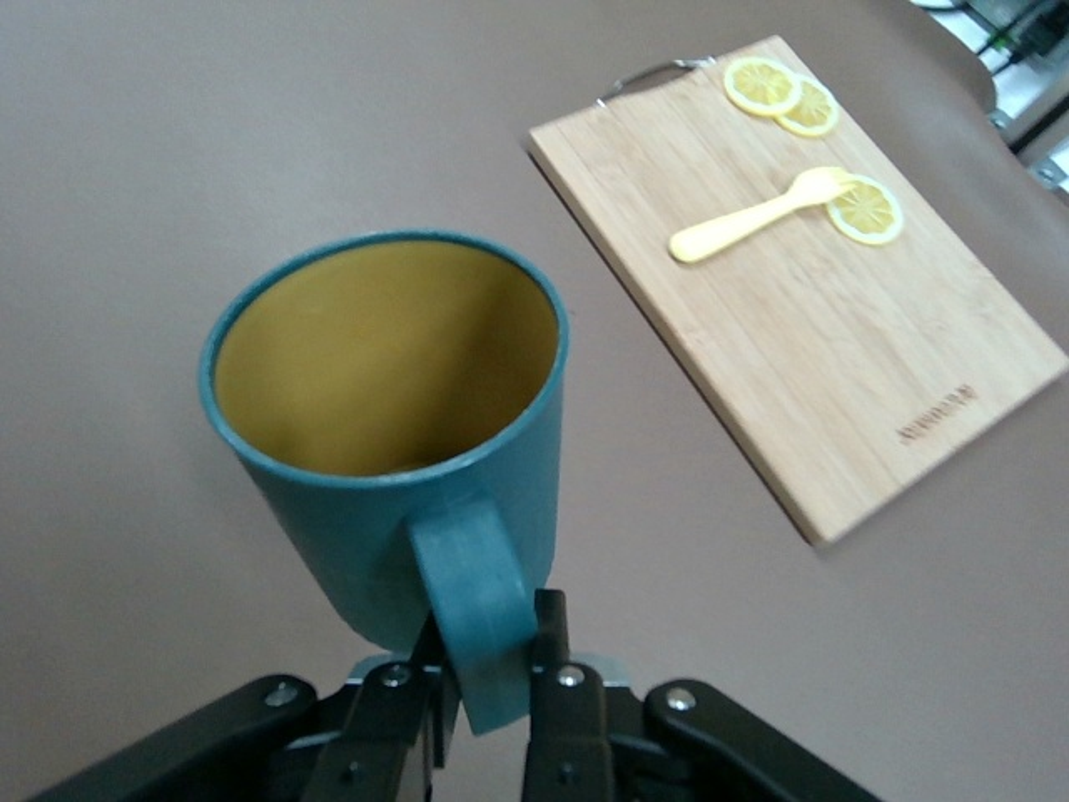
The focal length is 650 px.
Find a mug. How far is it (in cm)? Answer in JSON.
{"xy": [385, 376], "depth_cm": 18.9}
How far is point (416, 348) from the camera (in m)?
0.186
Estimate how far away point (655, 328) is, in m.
0.422
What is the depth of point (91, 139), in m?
0.413
